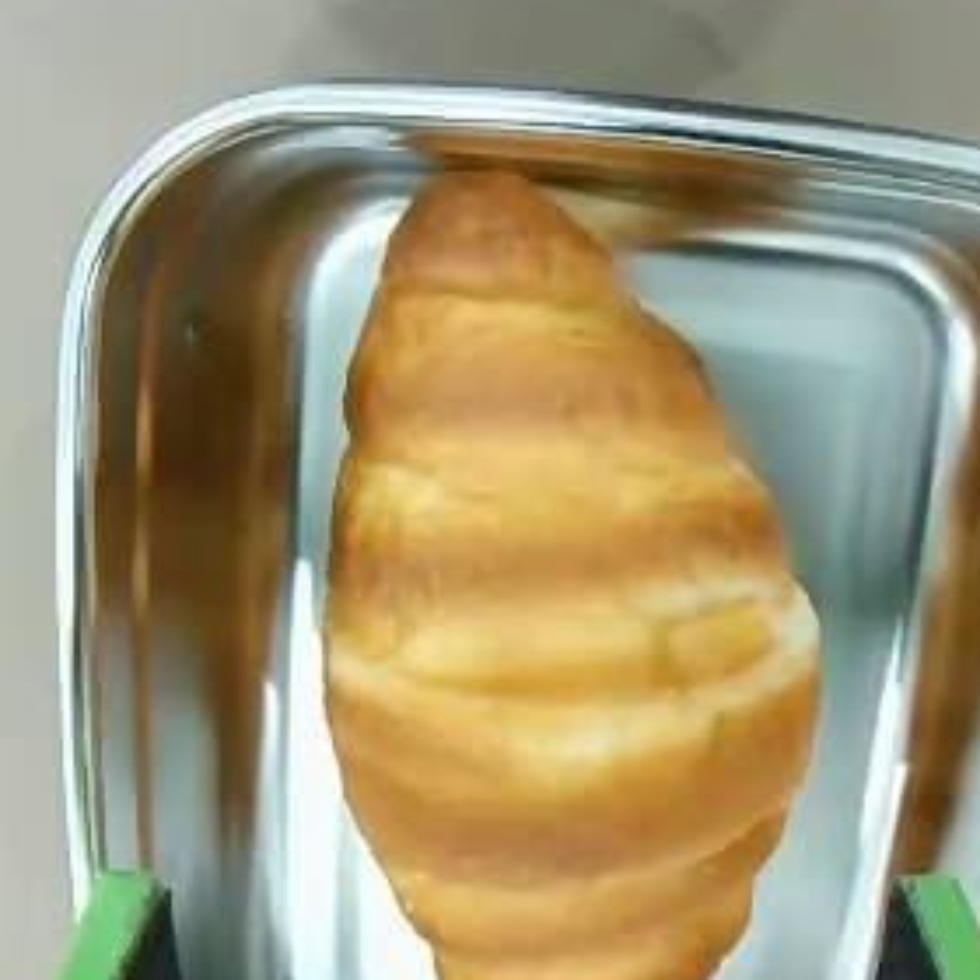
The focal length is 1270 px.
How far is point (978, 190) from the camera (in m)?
0.126
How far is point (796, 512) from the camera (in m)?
0.189
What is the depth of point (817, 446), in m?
0.186
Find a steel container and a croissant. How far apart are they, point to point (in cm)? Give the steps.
Steel container: pixel (138, 666), depth ≈ 16.1 cm
Croissant: pixel (565, 638), depth ≈ 15.6 cm
Difference across the image ≈ 5.7 cm
Depth difference = 16.1 - 15.6 = 0.5 cm
Straight-line distance = √(difference across the image² + depth difference²) = √(5.7² + 0.5²) = 5.7 cm
